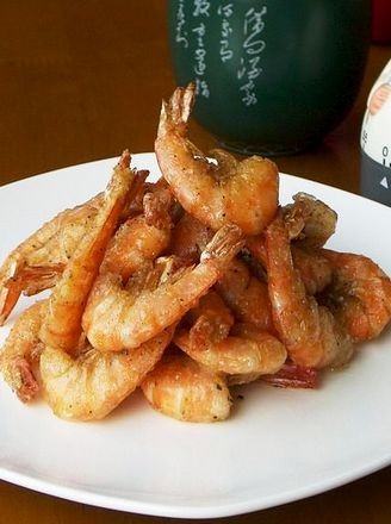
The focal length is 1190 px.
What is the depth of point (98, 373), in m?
0.475
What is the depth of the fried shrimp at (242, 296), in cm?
52.0
